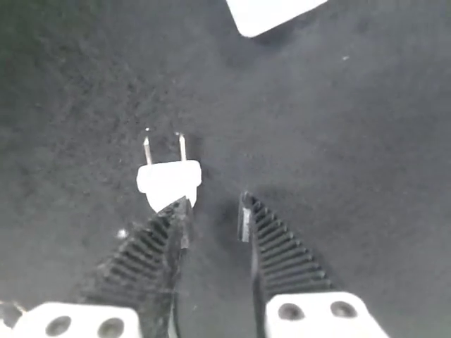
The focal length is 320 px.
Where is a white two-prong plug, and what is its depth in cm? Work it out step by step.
Location: (168, 180)
Opposite edges: (137, 176), (201, 167)
Size in the image = √((201 − 137)² + (176 − 167)²) = 65 px
True size ≈ 2.7 cm
Depth = focal length × true size ÷ size in the image = 320 × 2.7 ÷ 65 = 13.3 cm
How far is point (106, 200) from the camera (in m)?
0.136
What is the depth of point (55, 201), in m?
0.134
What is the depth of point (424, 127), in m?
0.133
